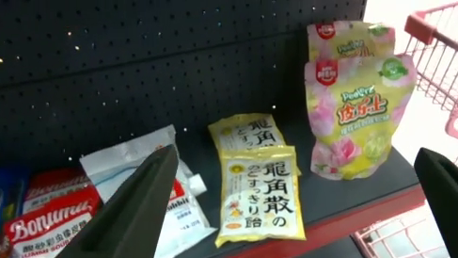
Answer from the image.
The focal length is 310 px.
Checking the bagged snack at pixel (341, 39) against the snack bag at pixel (261, 216), the one with less depth is the snack bag.
The physical width of the snack bag at pixel (261, 216) comes out to 12.0 cm.
